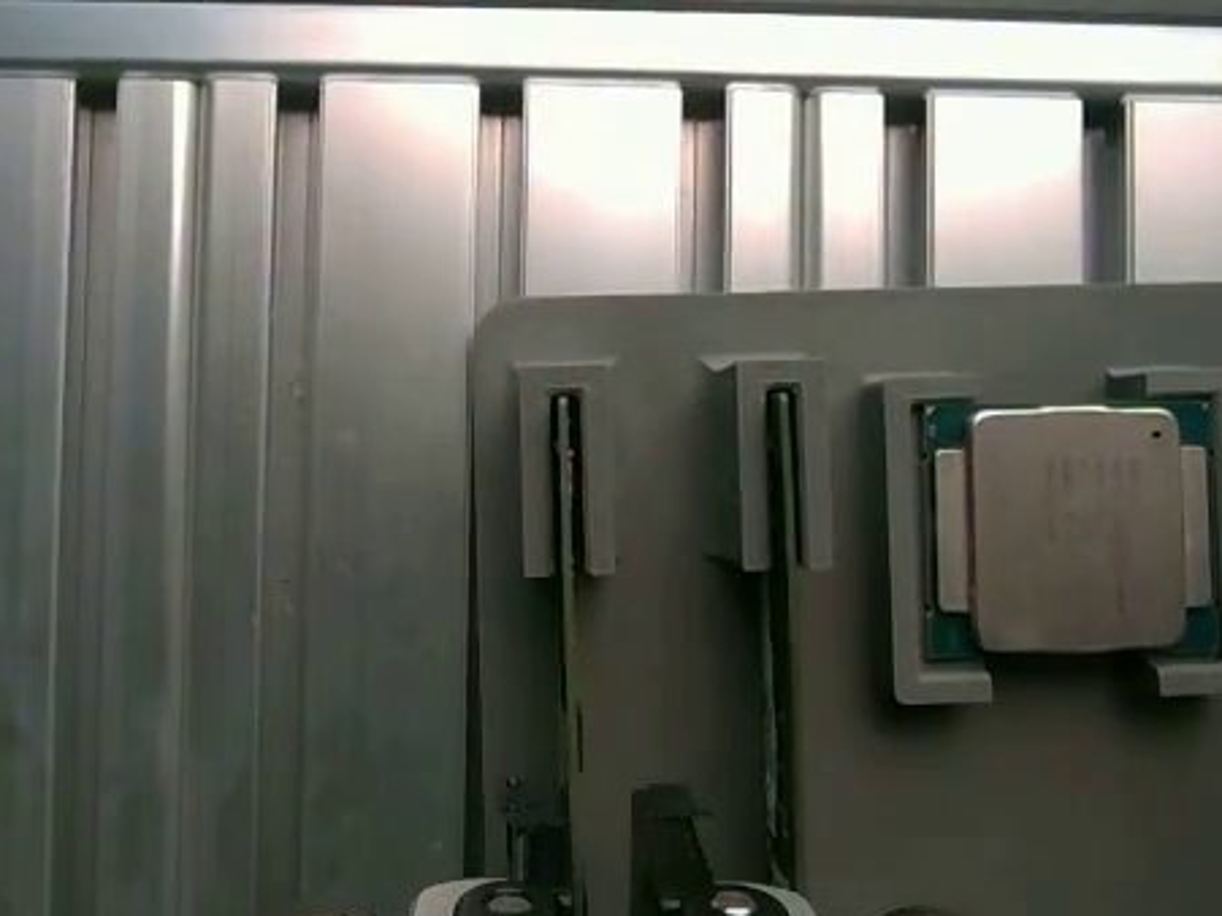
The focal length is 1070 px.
Question: Give your best guess for how wide the square chip located at [1079, 527] is. No need to be exact.
Answer: About 0.04 meters, judging by the image.

Question: Depth of the square chip located at [1079, 527] from the viewer? No need to be exact.
Answer: About 0.19 meters.

